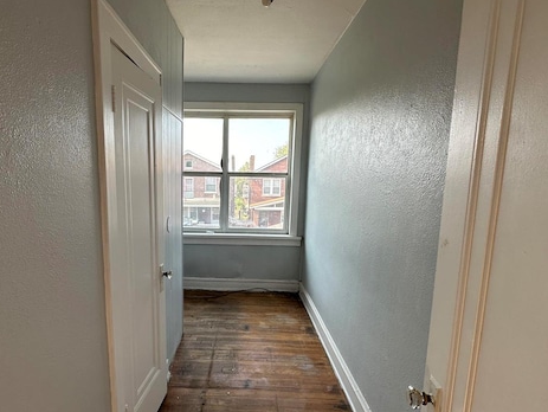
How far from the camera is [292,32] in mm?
2569

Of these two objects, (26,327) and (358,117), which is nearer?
(26,327)

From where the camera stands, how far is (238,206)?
423 centimetres

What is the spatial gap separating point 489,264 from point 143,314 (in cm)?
150

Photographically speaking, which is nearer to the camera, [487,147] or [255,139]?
[487,147]

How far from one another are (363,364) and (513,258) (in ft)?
4.84

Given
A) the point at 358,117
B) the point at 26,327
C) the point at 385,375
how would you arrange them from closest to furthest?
the point at 26,327 < the point at 385,375 < the point at 358,117

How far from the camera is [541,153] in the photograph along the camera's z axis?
2.15 ft

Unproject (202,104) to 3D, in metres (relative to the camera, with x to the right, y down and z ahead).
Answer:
(-0.84, -1.16, 3.96)

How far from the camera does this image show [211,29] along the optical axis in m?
2.47

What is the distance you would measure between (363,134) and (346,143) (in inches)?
14.6

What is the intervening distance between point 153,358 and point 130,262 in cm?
71

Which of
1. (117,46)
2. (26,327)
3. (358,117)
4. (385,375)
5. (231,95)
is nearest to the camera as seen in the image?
(26,327)

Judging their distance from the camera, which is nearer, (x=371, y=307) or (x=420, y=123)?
(x=420, y=123)

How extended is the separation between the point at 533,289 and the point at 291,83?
369 cm

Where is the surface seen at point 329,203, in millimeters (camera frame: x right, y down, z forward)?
(448, -15, 2926)

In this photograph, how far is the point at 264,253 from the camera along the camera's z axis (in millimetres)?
4190

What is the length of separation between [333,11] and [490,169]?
1.86m

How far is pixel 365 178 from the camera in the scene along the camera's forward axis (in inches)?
81.2

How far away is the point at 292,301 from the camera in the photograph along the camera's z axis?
12.8 ft

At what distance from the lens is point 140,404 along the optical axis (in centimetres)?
161

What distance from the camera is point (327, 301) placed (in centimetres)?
290

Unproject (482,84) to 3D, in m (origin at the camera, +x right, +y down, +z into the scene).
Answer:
(0.45, -0.26, 0.82)
